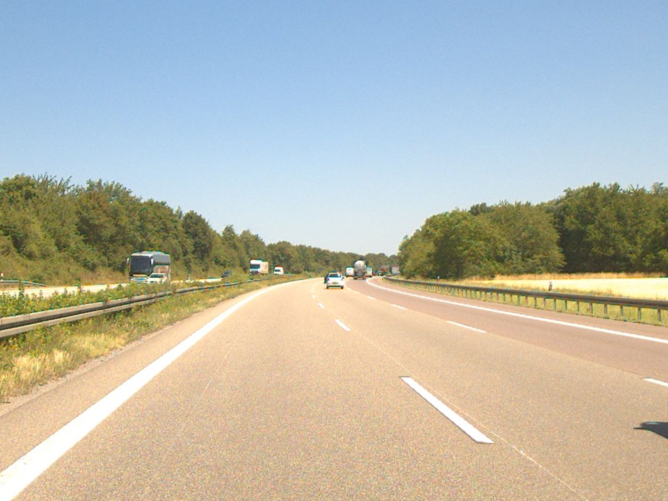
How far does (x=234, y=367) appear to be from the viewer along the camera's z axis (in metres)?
16.5

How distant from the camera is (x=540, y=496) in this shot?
702cm

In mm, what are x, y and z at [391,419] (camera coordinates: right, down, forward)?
(598, 1697, 10705)

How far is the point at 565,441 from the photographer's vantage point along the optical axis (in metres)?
9.52

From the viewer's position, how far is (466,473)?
7.92 m

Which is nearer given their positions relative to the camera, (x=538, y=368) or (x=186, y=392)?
(x=186, y=392)

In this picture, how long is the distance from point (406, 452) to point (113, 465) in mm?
2503

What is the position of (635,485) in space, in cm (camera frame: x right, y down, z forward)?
(222, 165, 754)

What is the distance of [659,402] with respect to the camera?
41.1ft

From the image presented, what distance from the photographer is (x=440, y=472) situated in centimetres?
779

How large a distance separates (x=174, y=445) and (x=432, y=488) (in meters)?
2.67

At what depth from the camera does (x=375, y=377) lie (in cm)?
1517

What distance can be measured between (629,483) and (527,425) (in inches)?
105

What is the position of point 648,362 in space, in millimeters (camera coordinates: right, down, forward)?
(5557, 1891, 18178)

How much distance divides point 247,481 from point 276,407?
4.08 m

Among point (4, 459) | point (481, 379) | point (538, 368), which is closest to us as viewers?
point (4, 459)

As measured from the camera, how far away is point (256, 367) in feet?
54.3

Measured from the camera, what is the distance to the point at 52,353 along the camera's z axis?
16828mm

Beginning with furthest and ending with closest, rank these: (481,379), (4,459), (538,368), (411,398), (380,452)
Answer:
(538,368)
(481,379)
(411,398)
(380,452)
(4,459)

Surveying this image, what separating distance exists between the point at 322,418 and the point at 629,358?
9.98 metres

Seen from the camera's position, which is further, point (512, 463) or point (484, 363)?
point (484, 363)

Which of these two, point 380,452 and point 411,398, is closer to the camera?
point 380,452

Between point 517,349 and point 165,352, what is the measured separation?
24.0ft
